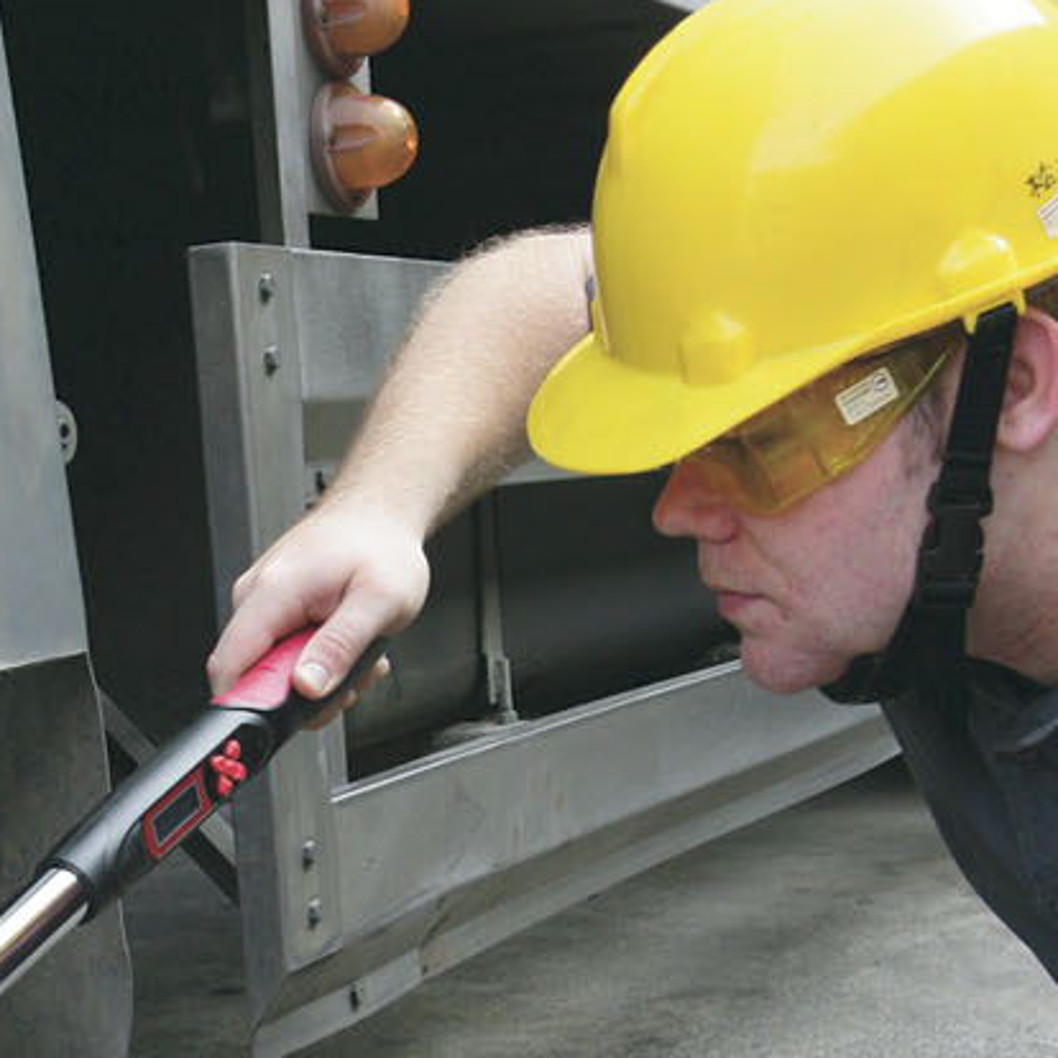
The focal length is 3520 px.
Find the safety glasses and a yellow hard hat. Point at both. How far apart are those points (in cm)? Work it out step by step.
Safety glasses: pixel (821, 425), depth ≈ 145.4 cm
Yellow hard hat: pixel (831, 190), depth ≈ 143.5 cm
Difference across the image ≈ 9.4 cm
Depth difference = 145.4 - 143.5 = 1.9 cm
Total distance = sqrt(difference across the image^2 + depth difference^2) = sqrt(9.4^2 + 1.9^2) = 9.6 cm
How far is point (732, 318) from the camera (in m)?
1.458
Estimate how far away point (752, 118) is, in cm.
145.5
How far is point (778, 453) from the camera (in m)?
1.474
